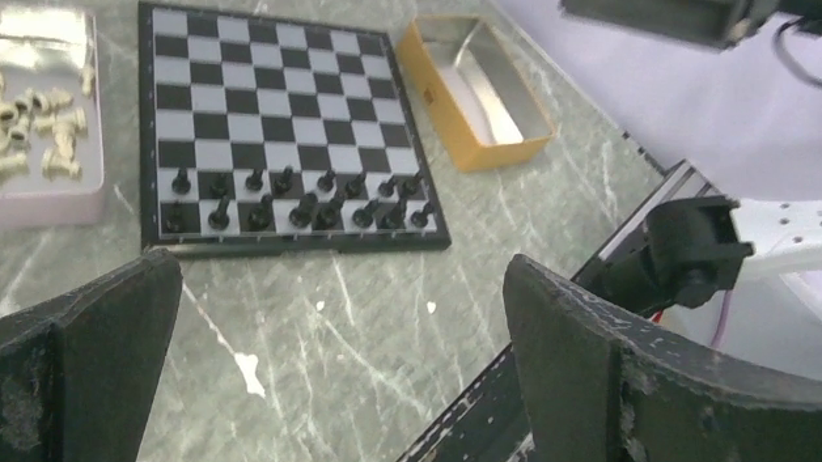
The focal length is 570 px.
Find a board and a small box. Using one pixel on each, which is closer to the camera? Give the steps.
Board: pixel (272, 93), depth ≈ 56.7 cm
Small box: pixel (488, 117), depth ≈ 68.9 cm
Comparison: 56.7 < 68.9
Closer: board
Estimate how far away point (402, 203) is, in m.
0.55
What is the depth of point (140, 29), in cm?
55.2
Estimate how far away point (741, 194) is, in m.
0.76
